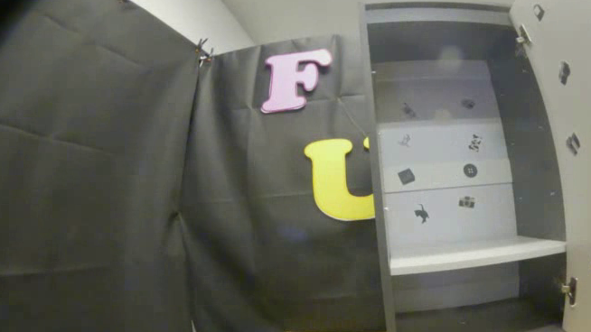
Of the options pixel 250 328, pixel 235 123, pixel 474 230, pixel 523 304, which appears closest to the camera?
pixel 523 304

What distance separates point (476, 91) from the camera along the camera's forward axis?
742 mm

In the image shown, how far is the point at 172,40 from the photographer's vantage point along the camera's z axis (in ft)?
3.880

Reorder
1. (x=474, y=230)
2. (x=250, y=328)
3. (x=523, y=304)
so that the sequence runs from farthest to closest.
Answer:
(x=250, y=328) → (x=474, y=230) → (x=523, y=304)

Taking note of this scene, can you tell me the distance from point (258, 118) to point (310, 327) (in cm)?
90.3

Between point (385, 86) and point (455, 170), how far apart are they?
0.370 m

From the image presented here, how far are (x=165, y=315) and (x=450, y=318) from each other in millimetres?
922

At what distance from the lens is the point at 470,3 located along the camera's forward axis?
20.62 inches

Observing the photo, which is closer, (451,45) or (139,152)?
(451,45)

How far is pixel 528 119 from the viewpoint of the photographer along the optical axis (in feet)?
1.679

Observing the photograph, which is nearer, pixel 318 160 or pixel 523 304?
pixel 523 304

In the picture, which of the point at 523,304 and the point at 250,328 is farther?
the point at 250,328

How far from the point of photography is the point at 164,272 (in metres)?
0.912

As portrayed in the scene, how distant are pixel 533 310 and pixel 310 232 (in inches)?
28.64

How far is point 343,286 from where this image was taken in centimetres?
86.1

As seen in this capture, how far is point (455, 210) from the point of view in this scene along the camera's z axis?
0.685 metres

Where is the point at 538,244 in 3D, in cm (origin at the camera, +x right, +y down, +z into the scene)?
(47.7, 17.1, 40.6)

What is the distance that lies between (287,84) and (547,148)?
99.0 cm

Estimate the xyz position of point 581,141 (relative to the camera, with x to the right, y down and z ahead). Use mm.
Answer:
(453, -69, 298)

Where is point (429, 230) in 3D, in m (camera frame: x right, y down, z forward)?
(0.356, 0.197, 0.696)

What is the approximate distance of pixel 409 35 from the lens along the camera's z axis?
2.172 feet

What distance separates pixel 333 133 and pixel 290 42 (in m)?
0.619

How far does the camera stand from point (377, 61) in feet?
2.835
